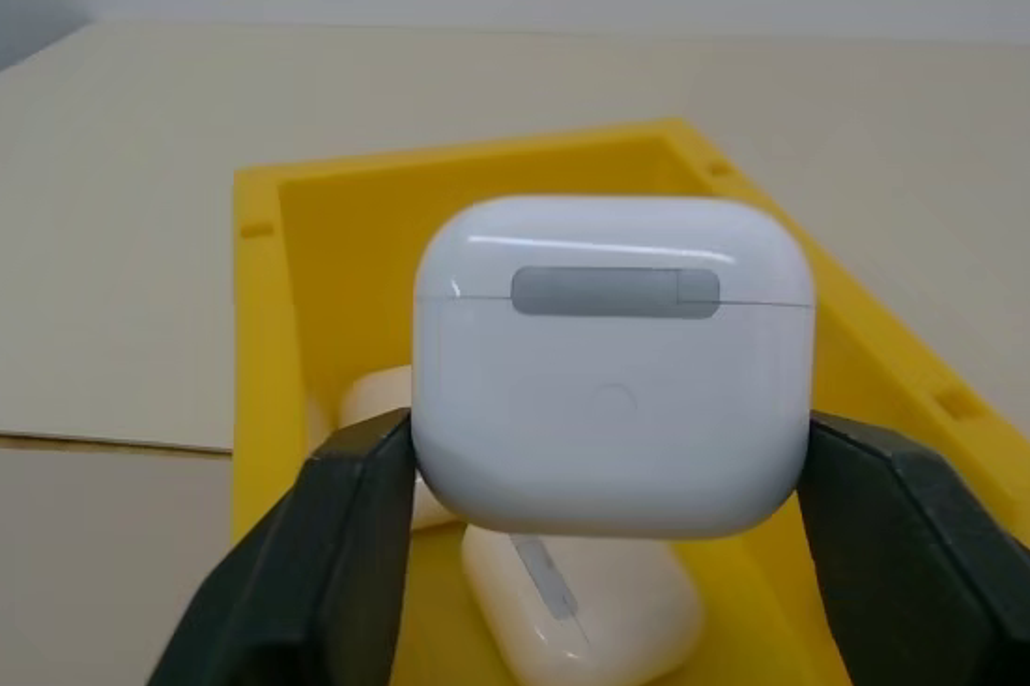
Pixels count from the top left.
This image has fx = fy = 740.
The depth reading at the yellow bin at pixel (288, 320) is 14.2 centimeters.
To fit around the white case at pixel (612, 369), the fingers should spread 5.0 centimeters.
